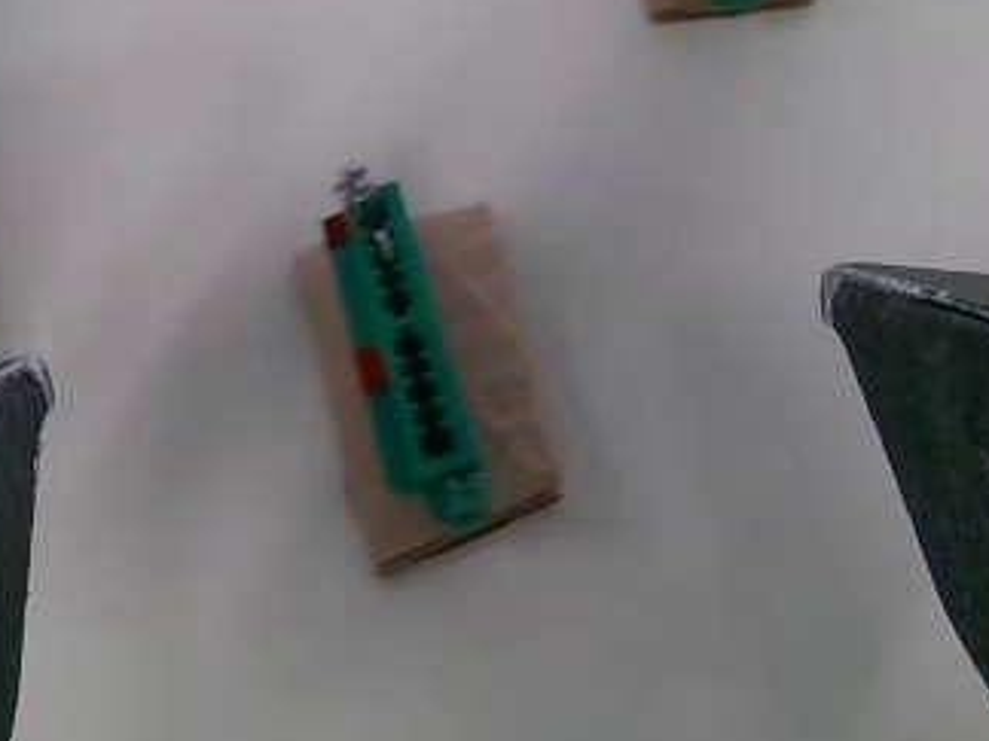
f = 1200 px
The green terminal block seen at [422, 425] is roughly 0.011m across.
